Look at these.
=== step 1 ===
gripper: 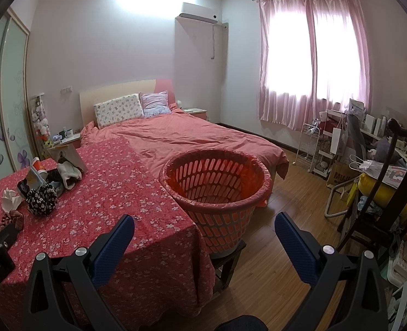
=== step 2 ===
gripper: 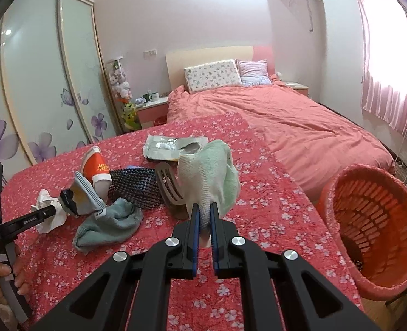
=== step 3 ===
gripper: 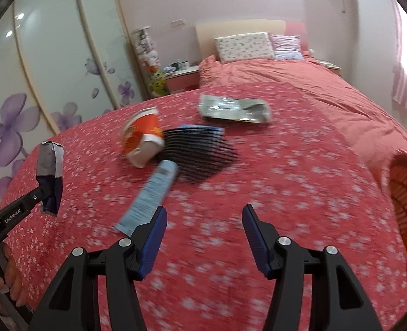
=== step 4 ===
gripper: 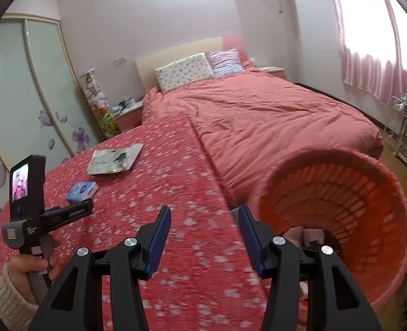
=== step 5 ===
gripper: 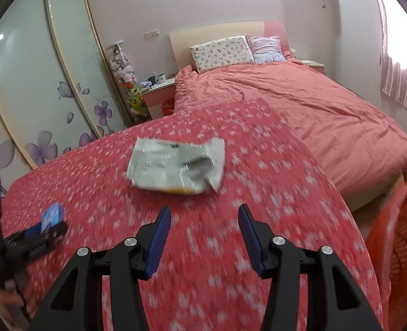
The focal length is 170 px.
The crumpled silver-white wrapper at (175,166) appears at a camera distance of 0.20 m.
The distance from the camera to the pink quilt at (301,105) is 0.76 m.
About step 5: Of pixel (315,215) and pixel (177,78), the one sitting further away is pixel (177,78).
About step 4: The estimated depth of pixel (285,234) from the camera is 0.33 m.
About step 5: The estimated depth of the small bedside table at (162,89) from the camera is 1.63 m.
